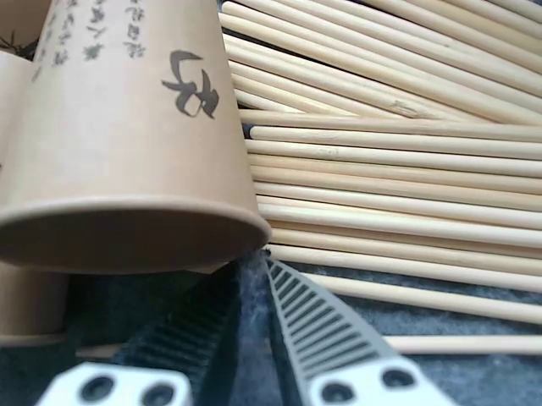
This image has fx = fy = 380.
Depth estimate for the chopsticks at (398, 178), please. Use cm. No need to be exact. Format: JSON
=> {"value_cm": 14}
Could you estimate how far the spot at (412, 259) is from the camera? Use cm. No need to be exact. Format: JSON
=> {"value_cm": 13}
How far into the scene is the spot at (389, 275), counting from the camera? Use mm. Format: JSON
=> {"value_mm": 136}
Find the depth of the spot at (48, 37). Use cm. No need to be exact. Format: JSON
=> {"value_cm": 10}
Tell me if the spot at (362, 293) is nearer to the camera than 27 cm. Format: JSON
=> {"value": true}
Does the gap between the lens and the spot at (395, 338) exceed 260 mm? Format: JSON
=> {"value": false}
